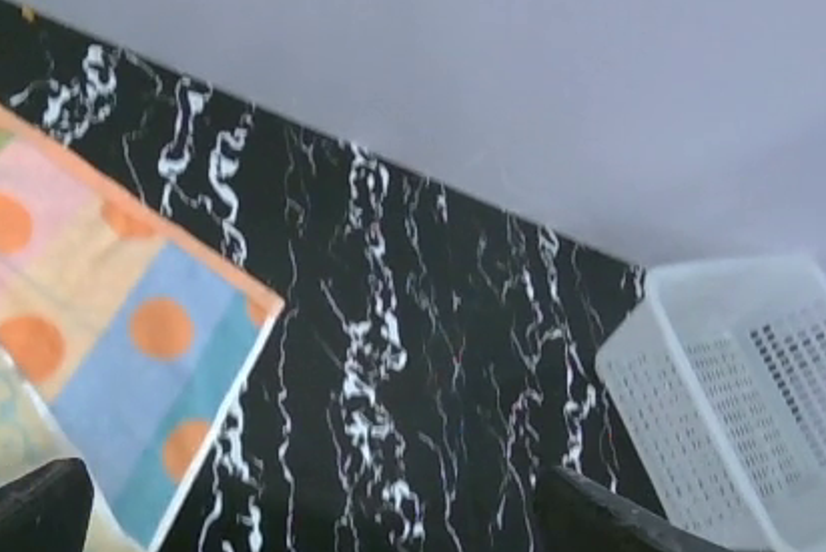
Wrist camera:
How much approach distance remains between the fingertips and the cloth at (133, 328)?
26.5 centimeters
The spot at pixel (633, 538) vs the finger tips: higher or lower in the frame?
Lower
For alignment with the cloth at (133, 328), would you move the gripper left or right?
Left
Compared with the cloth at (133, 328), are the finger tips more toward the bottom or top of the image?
Bottom
